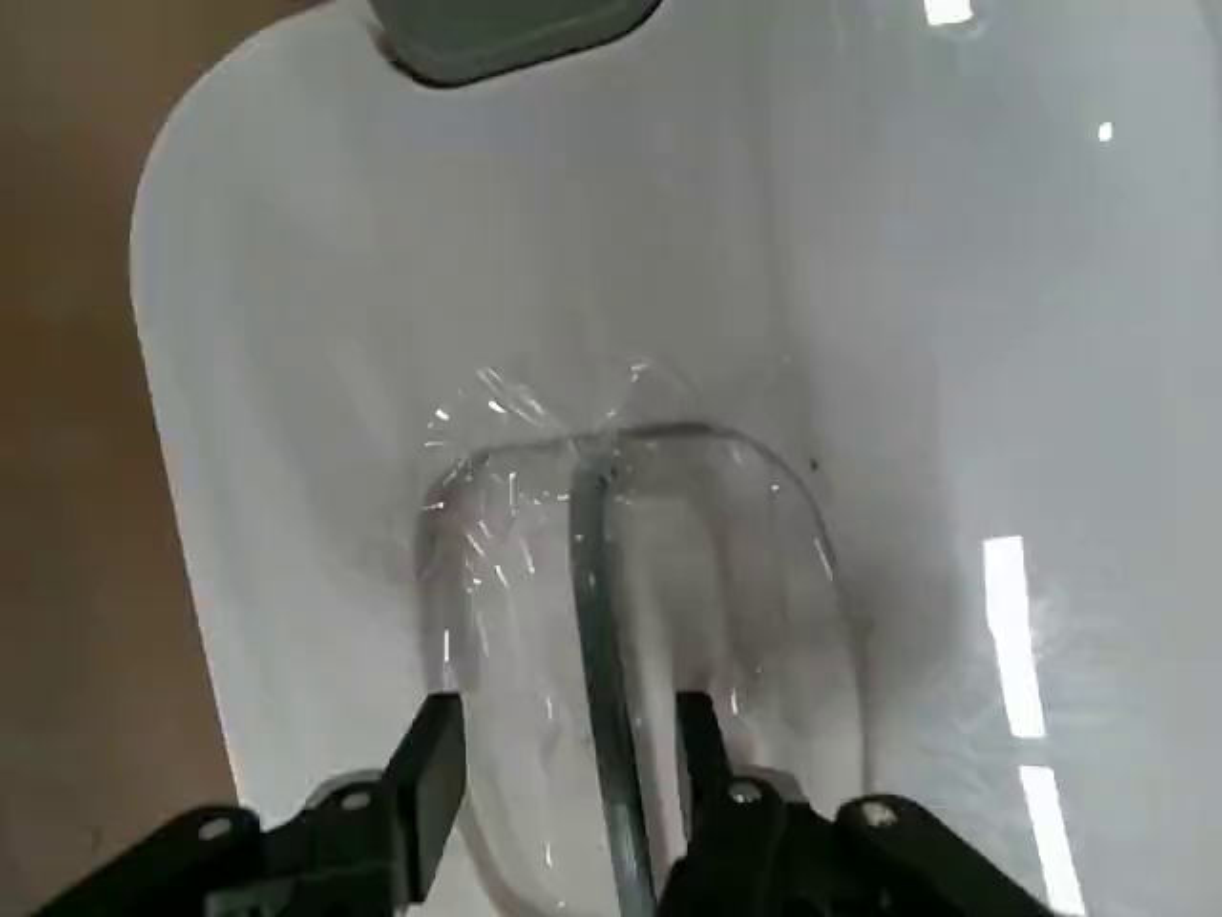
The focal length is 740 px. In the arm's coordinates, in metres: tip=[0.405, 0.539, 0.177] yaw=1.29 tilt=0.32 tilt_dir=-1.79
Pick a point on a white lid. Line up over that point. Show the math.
White lid: pixel (327, 423)
Spot straight below the gripper: (607, 678)
Error right in the image ≈ -0.079 m
Error up in the image ≈ 0.060 m
Image right, in the arm's axes = (cos(yaw), sin(yaw)) = (cos(1.29), sin(1.29)) = (0.277, 0.961)
Image up, in the arm's axes = (-sin(yaw), cos(yaw)) = (-0.961, 0.277)
Move = error right * image right + error up * image up = -0.079 * (0.277, 0.961) + 0.060 * (-0.961, 0.277) = (-0.080, -0.059) m
Goal = tip + move = (0.405, 0.539) + (-0.080, -0.059) = (0.325, 0.480) m
Length of the move = sqrt((-0.080)^2 + (-0.059)^2) = 0.099 m
Lined up before moving (within 0.02 m)? 0.099 >= 0.02, so no
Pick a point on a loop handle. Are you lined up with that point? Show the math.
Loop handle: pixel (608, 690)
Spot straight below the gripper: (607, 678)
Error right in the image ≈ 0.000 m
Error up in the image ≈ -0.003 m
Image right, in the arm's axes = (cos(yaw), sin(yaw)) = (cos(1.29), sin(1.29)) = (0.277, 0.961)
Image up, in the arm's axes = (-sin(yaw), cos(yaw)) = (-0.961, 0.277)
Move = error right * image right + error up * image up = 0.000 * (0.277, 0.961) + (-0.003) * (-0.961, 0.277) = (0.003, -0.001) m
Goal = tip + move = (0.405, 0.539) + (0.003, -0.001) = (0.408, 0.538) m
Length of the move = sqrt(0.003^2 + (-0.001)^2) = 0.003 m
Lined up (within 0.02 m)? 0.003 < 0.02, so yes
